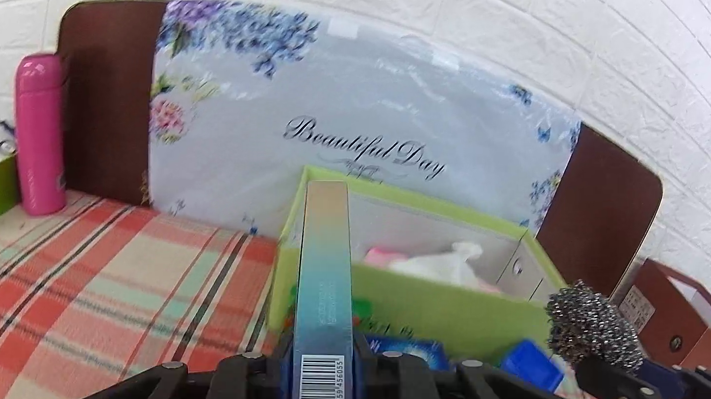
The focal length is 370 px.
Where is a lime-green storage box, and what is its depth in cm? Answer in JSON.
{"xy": [426, 306], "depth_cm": 27.1}
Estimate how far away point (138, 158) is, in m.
0.389
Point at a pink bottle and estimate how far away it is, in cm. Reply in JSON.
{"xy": [38, 135], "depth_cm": 30.9}
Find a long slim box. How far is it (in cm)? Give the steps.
Pixel: (325, 272)
Endpoints: (295, 311), (352, 311)
Span in pixels = 352 - 295 = 57 px
Actual span ≈ 2.0 cm
Depth = focal length × actual span / span in pixels = 370 × 2.0 / 57 = 13.0 cm
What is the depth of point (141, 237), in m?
0.362
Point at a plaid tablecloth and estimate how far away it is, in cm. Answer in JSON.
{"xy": [83, 287], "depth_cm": 27.9}
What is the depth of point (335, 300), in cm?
13.2
